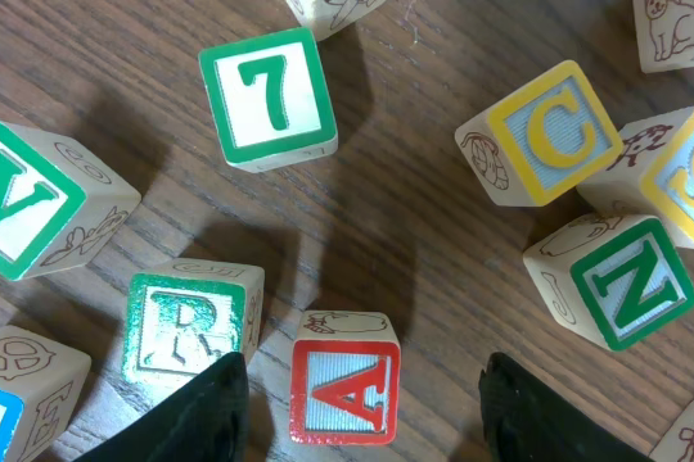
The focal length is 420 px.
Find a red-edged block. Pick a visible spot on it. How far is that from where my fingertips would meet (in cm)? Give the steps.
Where the fingertips would meet: pixel (357, 378), depth ≈ 9.5 cm
Red-edged block: pixel (346, 352), depth ≈ 11.2 cm
Forward = object depth - fingertip depth = 11.2 - 9.5 = 1.7 cm
Right of the fingertips ≈ -0.3 cm
Down from the fingertips ≈ -0.1 cm
Distance = √(forward² + right² + down²) = √(1.7² + (-0.3)² + (-0.1)²) = 1.7 cm
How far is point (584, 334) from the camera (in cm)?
12.6
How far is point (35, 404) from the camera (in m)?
0.113
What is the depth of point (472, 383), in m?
0.146
